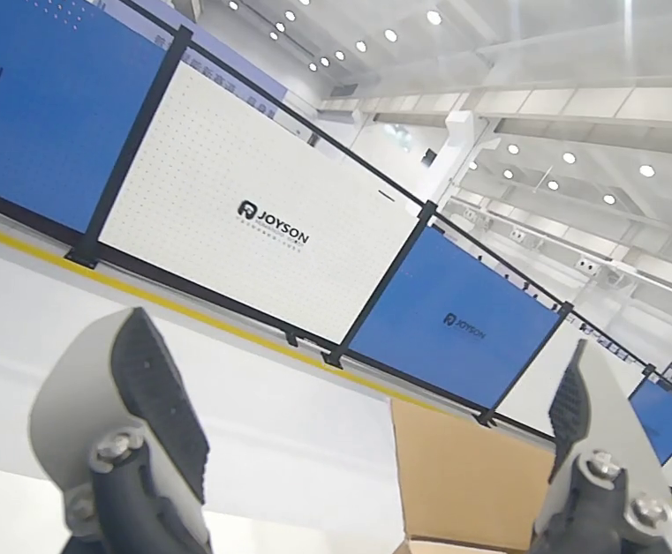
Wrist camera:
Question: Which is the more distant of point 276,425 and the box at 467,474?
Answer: point 276,425

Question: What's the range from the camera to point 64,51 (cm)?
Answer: 186.6 cm

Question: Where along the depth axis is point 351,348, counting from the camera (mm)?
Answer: 2699 mm

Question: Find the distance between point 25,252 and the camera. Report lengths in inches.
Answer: 76.4 in

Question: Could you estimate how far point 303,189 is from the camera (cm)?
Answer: 230.2 cm

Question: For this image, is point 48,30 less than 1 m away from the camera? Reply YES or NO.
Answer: NO

